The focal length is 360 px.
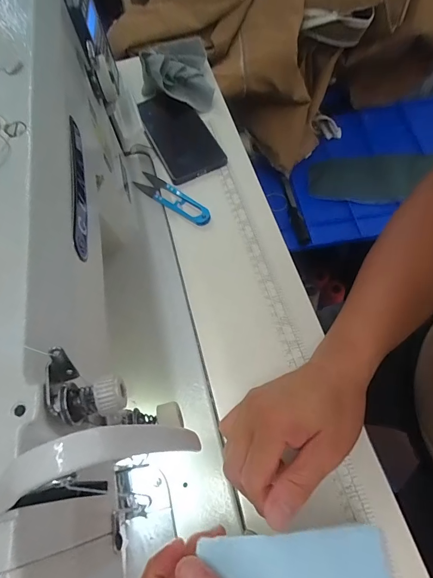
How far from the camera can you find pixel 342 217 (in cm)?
74.3

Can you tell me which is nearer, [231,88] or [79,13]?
[79,13]

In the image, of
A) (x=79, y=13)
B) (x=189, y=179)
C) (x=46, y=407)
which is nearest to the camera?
(x=46, y=407)

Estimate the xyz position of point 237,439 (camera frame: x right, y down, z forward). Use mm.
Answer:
(16, 114, 275)

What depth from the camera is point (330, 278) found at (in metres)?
1.04

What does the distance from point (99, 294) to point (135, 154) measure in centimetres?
33.7

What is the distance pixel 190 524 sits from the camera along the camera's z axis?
29.0 cm

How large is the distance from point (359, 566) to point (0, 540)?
21.5cm

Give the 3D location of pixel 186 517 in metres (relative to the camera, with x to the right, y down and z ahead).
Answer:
(-0.024, 0.184, 0.293)

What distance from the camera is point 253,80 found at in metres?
0.57

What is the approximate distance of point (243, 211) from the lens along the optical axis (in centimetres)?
43.1

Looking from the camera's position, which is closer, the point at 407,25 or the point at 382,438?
the point at 382,438

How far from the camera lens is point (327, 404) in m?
0.26

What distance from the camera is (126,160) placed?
480 mm

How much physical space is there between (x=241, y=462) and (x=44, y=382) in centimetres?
18.0

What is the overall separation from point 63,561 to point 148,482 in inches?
7.69

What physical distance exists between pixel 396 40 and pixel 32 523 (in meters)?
0.85

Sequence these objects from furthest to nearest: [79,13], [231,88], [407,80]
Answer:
[407,80] > [231,88] > [79,13]

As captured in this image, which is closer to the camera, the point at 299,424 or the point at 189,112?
the point at 299,424

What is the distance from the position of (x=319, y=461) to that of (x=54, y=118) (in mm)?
284

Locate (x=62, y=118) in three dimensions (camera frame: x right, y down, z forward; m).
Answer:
(-0.102, -0.113, 0.241)

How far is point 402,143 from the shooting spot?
93.4 cm

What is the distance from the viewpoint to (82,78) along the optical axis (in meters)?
0.34
